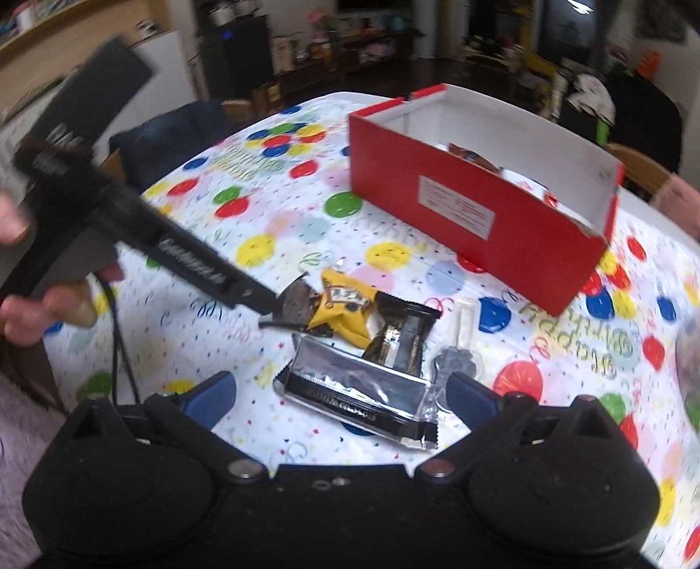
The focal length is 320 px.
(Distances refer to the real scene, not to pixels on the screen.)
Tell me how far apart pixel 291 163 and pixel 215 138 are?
0.335 m

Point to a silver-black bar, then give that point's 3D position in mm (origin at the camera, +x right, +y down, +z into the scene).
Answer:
(358,393), at (10, 65, 216)

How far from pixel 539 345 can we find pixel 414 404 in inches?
5.35

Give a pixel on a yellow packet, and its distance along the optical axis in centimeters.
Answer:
(343, 309), 25.3 centimeters

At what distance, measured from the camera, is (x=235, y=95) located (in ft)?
6.389

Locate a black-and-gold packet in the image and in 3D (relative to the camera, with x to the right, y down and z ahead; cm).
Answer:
[400, 336], at (4.3, 2.8, 23.8)

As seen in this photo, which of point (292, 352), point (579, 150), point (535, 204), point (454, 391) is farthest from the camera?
point (579, 150)

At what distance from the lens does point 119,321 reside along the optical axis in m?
0.294

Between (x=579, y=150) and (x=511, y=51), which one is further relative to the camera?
(x=511, y=51)

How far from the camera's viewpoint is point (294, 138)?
0.504 meters

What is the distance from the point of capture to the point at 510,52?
7.529 feet

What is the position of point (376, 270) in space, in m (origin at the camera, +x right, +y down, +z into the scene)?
(0.032, -0.027, 0.313)

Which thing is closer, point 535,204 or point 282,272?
point 535,204

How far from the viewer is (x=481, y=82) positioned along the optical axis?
282.3cm

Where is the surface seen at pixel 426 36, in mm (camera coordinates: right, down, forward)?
(1147, -3600, 3284)

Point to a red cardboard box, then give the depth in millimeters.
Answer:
[471, 219], 277 millimeters

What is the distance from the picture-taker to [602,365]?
0.229 m

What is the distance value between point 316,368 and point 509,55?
143.33 inches

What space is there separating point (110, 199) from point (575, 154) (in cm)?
47.0

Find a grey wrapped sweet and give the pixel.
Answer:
[457,366]

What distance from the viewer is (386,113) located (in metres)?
0.339

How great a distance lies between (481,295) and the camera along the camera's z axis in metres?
0.288
